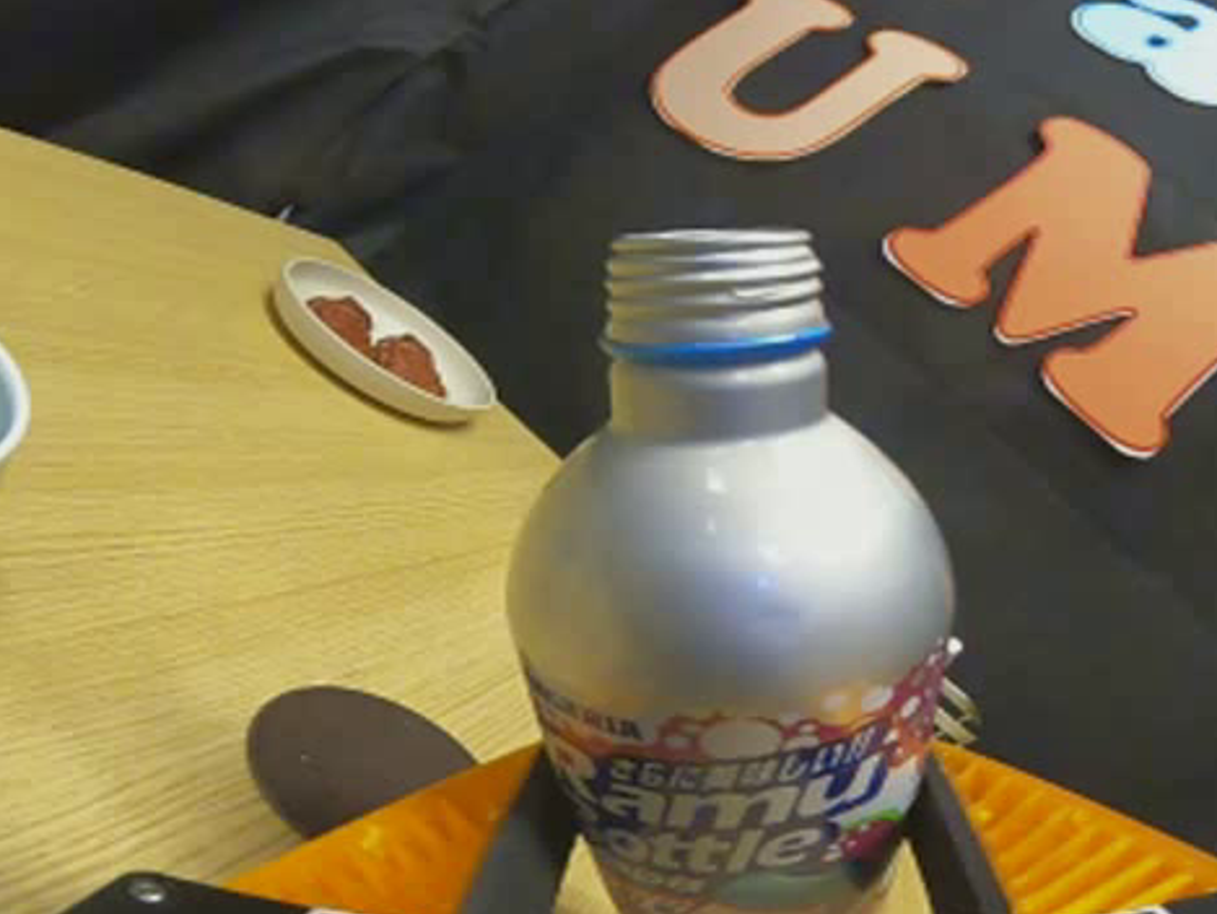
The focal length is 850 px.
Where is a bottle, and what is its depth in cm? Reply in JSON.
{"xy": [735, 551], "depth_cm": 9.9}
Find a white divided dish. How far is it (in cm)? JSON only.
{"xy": [457, 408], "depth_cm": 59.0}
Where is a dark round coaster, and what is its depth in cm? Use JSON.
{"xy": [343, 754], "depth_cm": 24.3}
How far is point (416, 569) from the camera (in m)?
0.40
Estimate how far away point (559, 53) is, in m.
0.88
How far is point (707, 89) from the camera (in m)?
0.89
